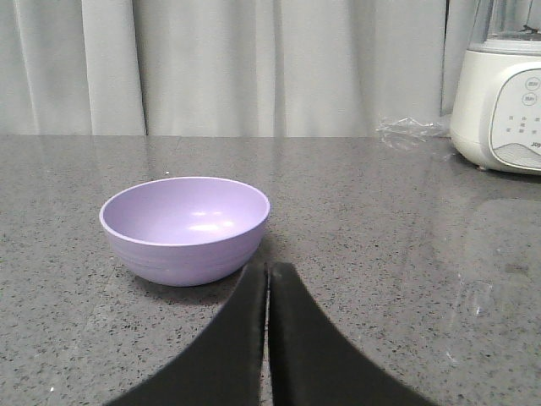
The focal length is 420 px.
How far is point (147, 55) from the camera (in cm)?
74.6
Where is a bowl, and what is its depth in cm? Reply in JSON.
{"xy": [184, 227], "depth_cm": 39.0}
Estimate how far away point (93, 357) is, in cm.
26.7
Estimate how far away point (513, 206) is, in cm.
50.4
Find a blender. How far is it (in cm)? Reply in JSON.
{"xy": [503, 94], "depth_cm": 55.0}
